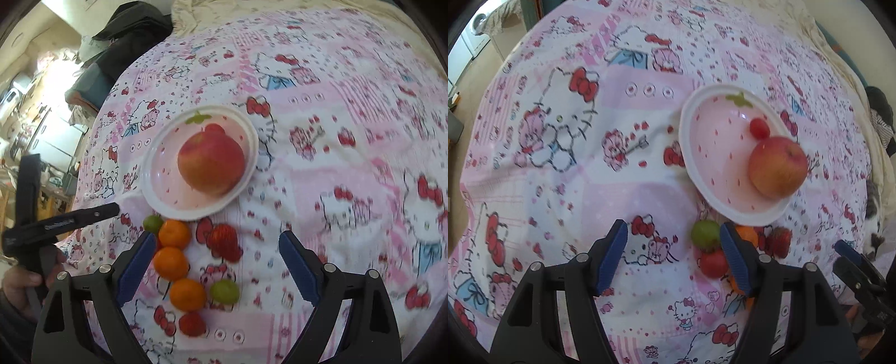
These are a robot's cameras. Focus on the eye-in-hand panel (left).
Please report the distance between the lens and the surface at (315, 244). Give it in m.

Looks like 0.153 meters.

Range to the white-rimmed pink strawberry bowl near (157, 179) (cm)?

Approximately 28.5 centimeters.

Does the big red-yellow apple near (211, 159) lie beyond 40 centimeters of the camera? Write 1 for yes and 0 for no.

0

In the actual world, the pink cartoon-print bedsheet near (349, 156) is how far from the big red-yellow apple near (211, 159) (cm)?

~17.5 centimeters

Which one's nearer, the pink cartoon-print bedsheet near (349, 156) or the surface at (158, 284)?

The pink cartoon-print bedsheet near (349, 156) is in front.

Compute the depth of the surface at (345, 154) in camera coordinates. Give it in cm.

Roughly 17.2 centimeters from the viewpoint.

